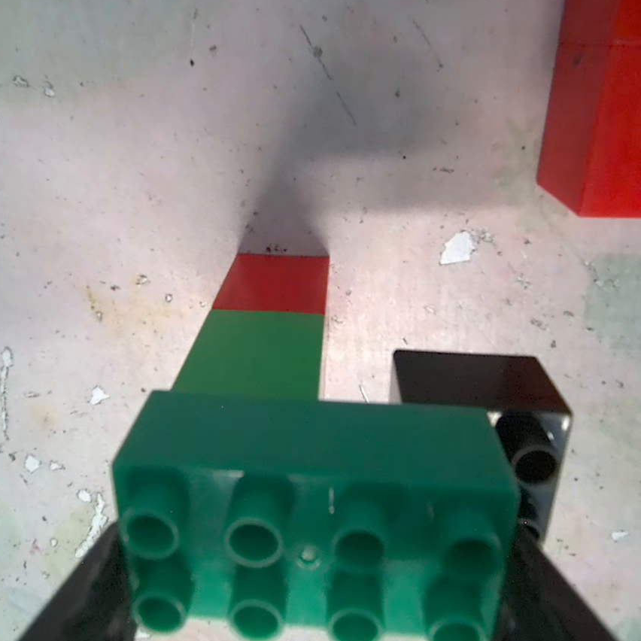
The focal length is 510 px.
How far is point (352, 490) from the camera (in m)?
0.072
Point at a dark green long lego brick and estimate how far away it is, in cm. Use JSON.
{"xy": [329, 514], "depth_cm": 7.3}
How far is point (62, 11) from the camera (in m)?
0.158
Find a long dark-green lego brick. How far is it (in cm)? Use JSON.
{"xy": [420, 483], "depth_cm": 7.2}
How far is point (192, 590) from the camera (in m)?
0.082
